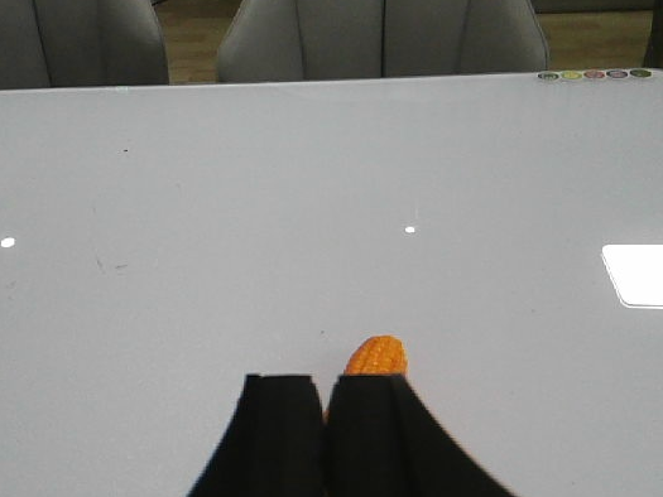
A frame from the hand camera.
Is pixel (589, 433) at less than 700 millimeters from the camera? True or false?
true
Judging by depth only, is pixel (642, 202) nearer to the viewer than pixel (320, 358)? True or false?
false
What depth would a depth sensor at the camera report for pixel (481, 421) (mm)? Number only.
405
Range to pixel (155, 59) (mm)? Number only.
1001
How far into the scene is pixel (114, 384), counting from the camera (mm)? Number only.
440
